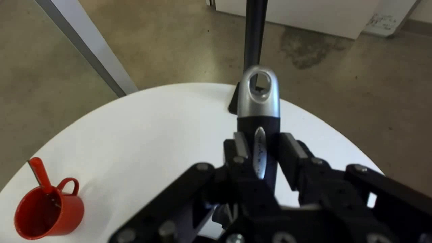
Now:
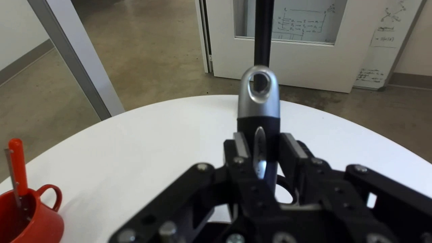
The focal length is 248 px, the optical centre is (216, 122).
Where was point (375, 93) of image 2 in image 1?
[383, 41]
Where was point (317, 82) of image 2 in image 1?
[324, 25]
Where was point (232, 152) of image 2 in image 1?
on the gripper
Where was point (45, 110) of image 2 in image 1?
[41, 42]
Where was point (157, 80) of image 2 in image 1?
[155, 12]
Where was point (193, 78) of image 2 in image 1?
[194, 11]
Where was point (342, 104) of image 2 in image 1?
[345, 52]
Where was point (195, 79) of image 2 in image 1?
[196, 13]
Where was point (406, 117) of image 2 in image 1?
[406, 71]
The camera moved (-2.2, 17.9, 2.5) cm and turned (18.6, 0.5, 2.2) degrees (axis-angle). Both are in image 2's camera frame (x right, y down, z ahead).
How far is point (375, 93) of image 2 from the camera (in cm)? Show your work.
In image 1: (383, 41)
Lens distortion: small
Corrected for the turn = (383, 41) rotated by (-18.6, -0.5, -2.2) degrees = (370, 119)
Shift in y = 119 - 93 = 26 px
Pixels from centre = 119 - 122 = -3 px
Depth = (focal length * move down - pixels from centre * move ahead) / shift = (248 * 17.9 - (-3) * 2.5) / 26 = (4439.2 - (-7.5)) / 26 = 4446.7 / 26 = 171.0 cm
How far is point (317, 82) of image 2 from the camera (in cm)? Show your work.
In image 1: (324, 25)
Lens distortion: small
Corrected for the turn = (324, 25) rotated by (-18.6, -0.5, -2.2) degrees = (312, 107)
Shift in y = 107 - 82 = 25 px
Pixels from centre = 107 - 122 = -15 px
Depth = (focal length * move down - pixels from centre * move ahead) / shift = (248 * 17.9 - (-15) * 2.5) / 25 = (4439.2 - (-37.5)) / 25 = 4476.7 / 25 = 179.1 cm
